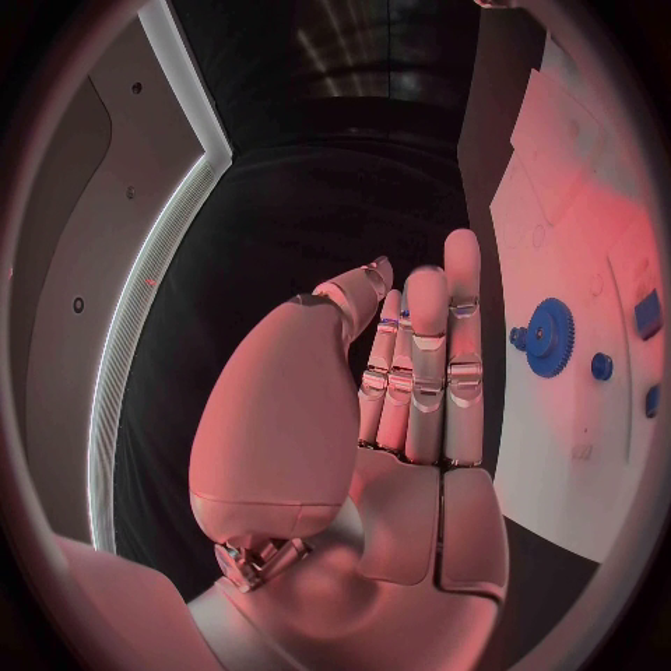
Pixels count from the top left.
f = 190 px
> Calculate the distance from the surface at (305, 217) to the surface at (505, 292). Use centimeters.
79.3 cm
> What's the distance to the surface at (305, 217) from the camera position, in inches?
30.9 in
